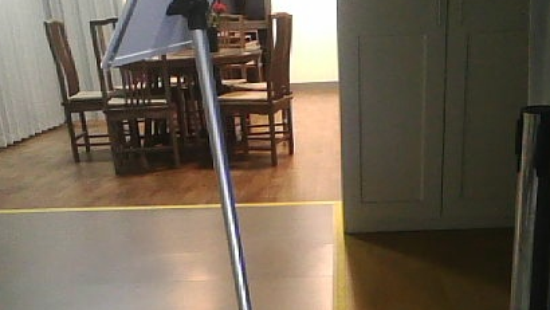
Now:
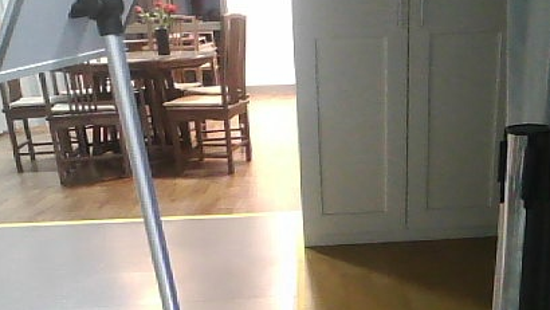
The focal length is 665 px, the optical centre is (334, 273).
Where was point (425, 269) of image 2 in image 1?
[458, 254]
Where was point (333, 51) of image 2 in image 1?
[375, 48]
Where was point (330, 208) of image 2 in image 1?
[369, 197]
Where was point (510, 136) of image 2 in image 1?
[525, 114]
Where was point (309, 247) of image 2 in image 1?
[348, 233]
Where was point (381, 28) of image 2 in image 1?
[421, 27]
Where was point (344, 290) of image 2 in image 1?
[380, 272]
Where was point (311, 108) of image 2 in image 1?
[353, 101]
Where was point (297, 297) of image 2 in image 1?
[336, 277]
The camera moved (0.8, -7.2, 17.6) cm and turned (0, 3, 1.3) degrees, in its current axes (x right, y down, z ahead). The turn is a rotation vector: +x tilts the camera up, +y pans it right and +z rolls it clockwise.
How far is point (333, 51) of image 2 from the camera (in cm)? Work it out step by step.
Same point in image 1: (375, 48)
Lens distortion: small
Without the rotation = (375, 48) rotated by (0, -3, -1.3) degrees = (335, 48)
Parallax in y = 48 - 51 = -3 px, too small to triangulate
Depth by eye: about 274.0 cm
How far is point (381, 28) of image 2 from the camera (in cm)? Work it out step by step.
Same point in image 1: (421, 27)
Lens distortion: small
Without the rotation = (421, 27) rotated by (0, -3, -1.3) degrees = (380, 27)
Parallax in x = 380 - 381 = -1 px, too small to triangulate
Depth by eye: about 271.2 cm
